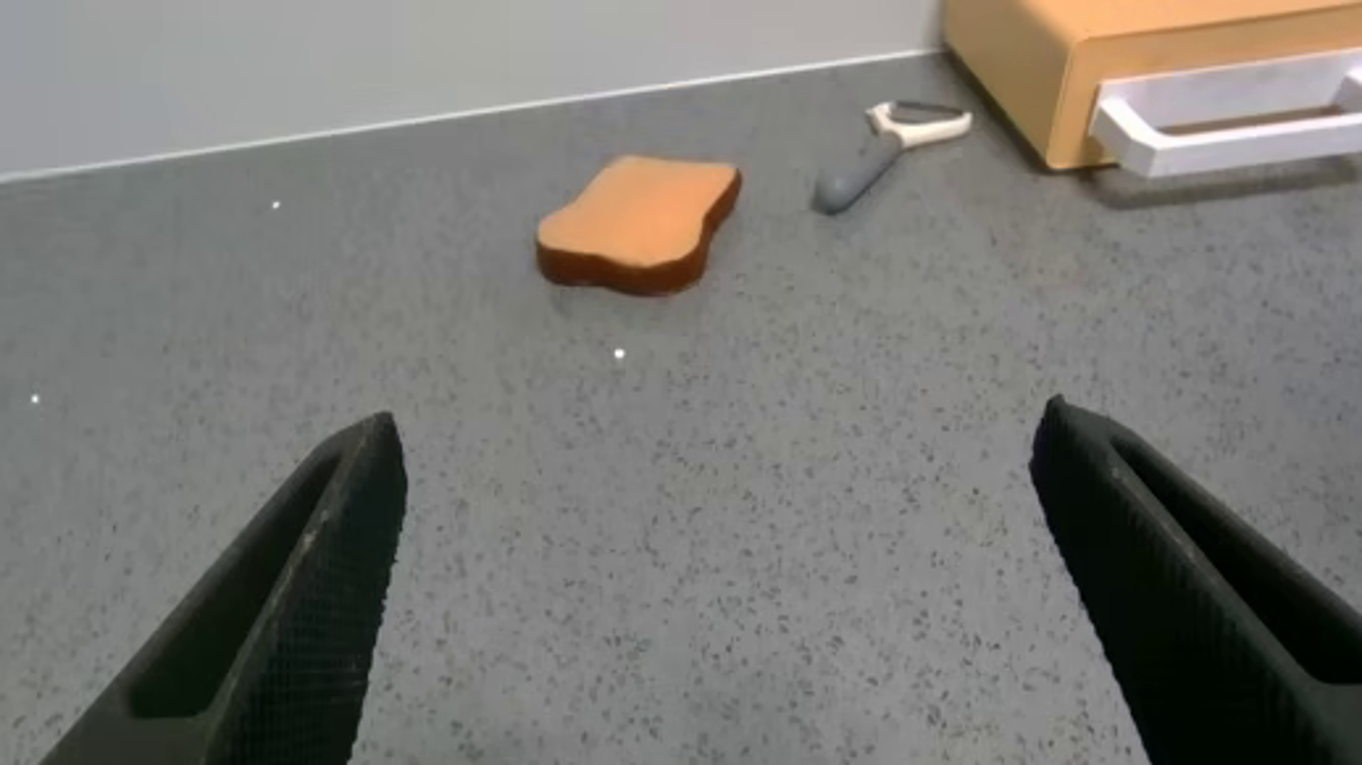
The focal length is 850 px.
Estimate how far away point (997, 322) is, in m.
0.409
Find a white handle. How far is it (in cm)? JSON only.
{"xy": [1242, 90], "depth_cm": 45.6}
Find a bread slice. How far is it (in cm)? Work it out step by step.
Location: (624, 240)
Endpoints: (547, 216), (714, 232)
Size in the image = sqrt((714 - 547)^2 + (232 - 216)^2) = 168 px
Physical size ≈ 9.5 cm
Depth = focal length * physical size / size in the image = 850 * 9.5 / 168 = 48.1 cm
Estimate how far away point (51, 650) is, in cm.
32.9
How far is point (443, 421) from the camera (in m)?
0.400
